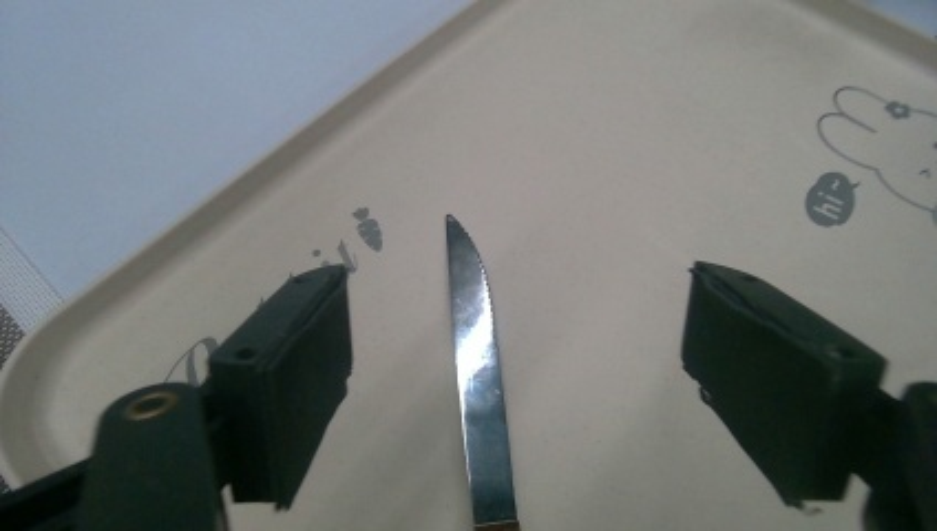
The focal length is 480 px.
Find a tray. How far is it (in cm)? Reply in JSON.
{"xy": [617, 167], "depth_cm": 20.5}
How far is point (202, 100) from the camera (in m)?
0.22
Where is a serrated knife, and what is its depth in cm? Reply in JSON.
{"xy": [476, 366], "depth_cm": 16.5}
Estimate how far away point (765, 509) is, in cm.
15.0
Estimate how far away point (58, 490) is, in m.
0.06
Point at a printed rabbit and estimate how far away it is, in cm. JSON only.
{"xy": [882, 138], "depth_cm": 21.5}
